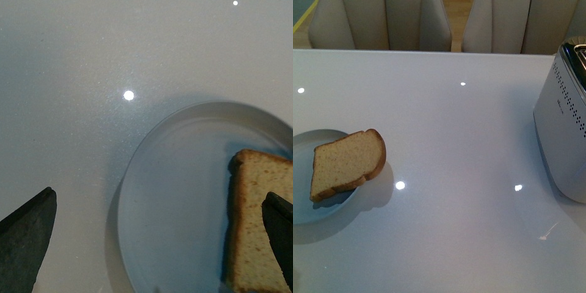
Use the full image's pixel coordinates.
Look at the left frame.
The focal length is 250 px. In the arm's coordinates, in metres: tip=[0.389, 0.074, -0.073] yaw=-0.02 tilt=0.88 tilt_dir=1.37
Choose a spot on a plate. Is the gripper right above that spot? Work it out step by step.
Plate: at (179, 193)
Spot straight below the gripper: (116, 214)
Offset right in the picture ~ 0.054 m
Offset up in the picture ~ 0.018 m
Picture right, in the arm's axes = (cos(yaw), sin(yaw)) = (cos(-0.02), sin(-0.02)) = (1.000, -0.020)
Picture up, in the arm's axes = (-sin(yaw), cos(yaw)) = (0.020, 1.000)
Move = offset right * picture right + offset up * picture up = 0.054 * (1.000, -0.020) + 0.018 * (0.020, 1.000) = (0.054, 0.017) m
New position = tip + move = (0.389, 0.074) + (0.054, 0.017) = (0.443, 0.091) m
Length of the move = sqrt(0.054**2 + 0.017**2) = 0.057 m
Lined up (within 0.02 m)? 0.057 >= 0.02, so no
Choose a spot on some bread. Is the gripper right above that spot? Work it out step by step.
Bread: at (255, 223)
Spot straight below the gripper: (116, 214)
Offset right in the picture ~ 0.107 m
Offset up in the picture ~ -0.007 m
Picture right, in the arm's axes = (cos(yaw), sin(yaw)) = (cos(-0.02), sin(-0.02)) = (1.000, -0.020)
Picture up, in the arm's axes = (-sin(yaw), cos(yaw)) = (0.020, 1.000)
Move = offset right * picture right + offset up * picture up = 0.107 * (1.000, -0.020) + (-0.007) * (0.020, 1.000) = (0.107, -0.009) m
New position = tip + move = (0.389, 0.074) + (0.107, -0.009) = (0.496, 0.065) m
Length of the move = sqrt(0.107**2 + (-0.009)**2) = 0.107 m
Lined up (within 0.02 m)? 0.107 >= 0.02, so no
